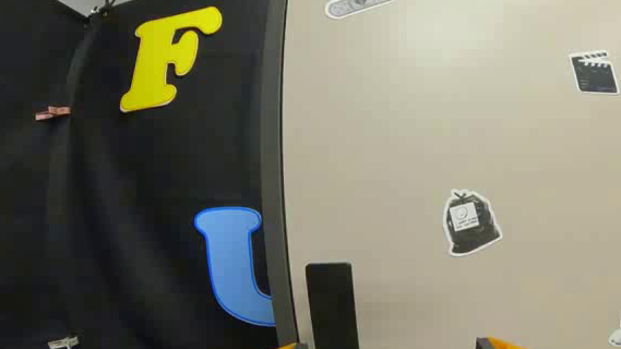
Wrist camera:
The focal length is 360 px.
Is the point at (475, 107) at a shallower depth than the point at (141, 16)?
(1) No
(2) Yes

2

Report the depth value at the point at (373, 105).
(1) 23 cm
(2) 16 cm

1

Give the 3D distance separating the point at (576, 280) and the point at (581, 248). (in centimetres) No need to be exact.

3 cm

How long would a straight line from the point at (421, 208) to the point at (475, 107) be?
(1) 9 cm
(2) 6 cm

1

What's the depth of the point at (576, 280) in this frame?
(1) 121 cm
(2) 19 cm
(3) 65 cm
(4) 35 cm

2

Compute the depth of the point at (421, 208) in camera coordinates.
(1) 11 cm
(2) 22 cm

2

